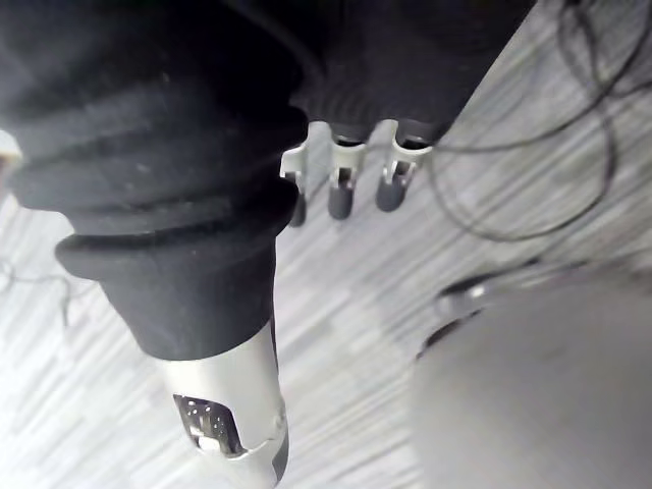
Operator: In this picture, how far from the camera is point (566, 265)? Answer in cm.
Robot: 53.5
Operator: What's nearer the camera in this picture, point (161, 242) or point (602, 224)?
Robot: point (161, 242)
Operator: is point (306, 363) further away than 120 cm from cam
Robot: no
